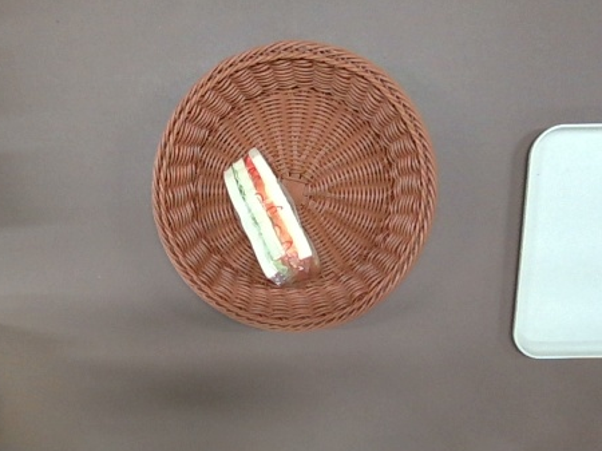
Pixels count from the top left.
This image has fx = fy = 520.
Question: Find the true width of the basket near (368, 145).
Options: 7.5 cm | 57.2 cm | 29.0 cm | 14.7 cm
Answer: 29.0 cm

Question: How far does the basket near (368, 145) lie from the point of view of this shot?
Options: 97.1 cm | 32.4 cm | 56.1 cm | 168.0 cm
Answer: 56.1 cm

